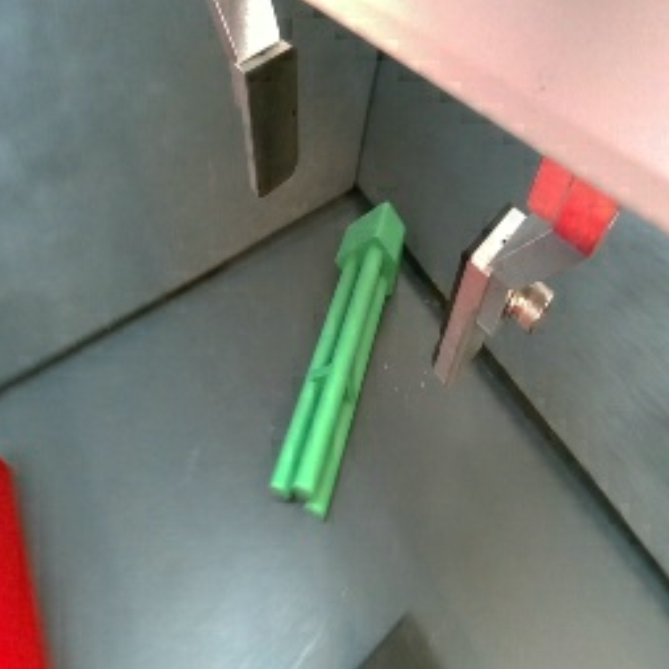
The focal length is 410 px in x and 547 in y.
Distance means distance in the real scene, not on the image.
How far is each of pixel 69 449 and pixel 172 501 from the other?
69 millimetres

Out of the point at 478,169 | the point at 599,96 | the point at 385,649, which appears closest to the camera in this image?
the point at 599,96

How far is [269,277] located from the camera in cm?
29.4

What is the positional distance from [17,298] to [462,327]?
0.846 feet

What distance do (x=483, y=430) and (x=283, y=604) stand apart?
13.4 centimetres

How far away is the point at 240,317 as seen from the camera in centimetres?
27.8

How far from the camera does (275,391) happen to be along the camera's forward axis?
0.253m

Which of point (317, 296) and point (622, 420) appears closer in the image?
point (622, 420)

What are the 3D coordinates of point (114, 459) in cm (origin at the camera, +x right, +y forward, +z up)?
(-12.5, 23.1, -5.3)

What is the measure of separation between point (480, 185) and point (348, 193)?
0.349 feet

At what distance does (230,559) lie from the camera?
20.8cm

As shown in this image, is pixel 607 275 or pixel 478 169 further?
pixel 478 169

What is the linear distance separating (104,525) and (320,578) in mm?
116

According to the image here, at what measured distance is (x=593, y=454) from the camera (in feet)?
0.723

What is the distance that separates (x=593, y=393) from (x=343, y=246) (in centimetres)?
16.3

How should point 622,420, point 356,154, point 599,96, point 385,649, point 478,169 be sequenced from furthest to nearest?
point 356,154
point 478,169
point 622,420
point 385,649
point 599,96

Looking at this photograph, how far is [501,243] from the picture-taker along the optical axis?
0.106m

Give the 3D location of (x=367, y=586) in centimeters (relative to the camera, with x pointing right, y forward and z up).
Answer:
(1.6, 20.4, -9.4)

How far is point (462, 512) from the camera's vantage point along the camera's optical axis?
0.222 metres

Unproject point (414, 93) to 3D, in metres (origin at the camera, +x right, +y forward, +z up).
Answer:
(0.059, 0.302, 0.132)

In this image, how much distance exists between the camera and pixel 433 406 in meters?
0.250

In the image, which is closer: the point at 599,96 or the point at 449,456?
the point at 599,96

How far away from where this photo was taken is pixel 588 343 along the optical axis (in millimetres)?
226
